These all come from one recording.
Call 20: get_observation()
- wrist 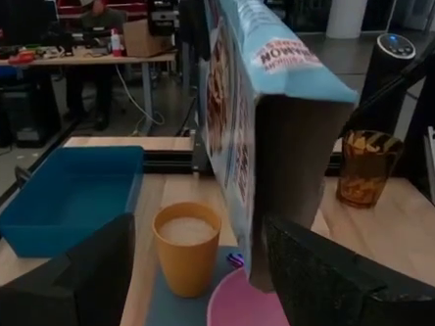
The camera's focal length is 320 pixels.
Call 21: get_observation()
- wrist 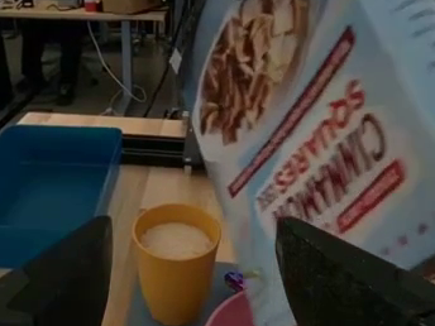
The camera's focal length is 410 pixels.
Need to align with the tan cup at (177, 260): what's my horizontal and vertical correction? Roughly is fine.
0 centimeters to the left, 13 centimeters down
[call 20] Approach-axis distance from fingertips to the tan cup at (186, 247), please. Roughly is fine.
19 centimeters
